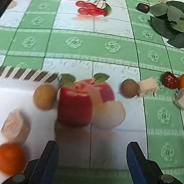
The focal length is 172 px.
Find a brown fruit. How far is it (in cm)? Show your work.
Location: (129, 88)
Endpoints: (119, 88), (139, 88)
Size in the image = 139 − 119 = 20 px
True size ≈ 2.5 cm
Depth = focal length × true size ÷ size in the image = 172 × 2.5 ÷ 20 = 21.5 cm
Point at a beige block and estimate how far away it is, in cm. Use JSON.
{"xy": [15, 126], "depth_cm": 15.9}
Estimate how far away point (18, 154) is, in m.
0.144
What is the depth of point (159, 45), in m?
0.269
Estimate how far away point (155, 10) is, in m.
0.304
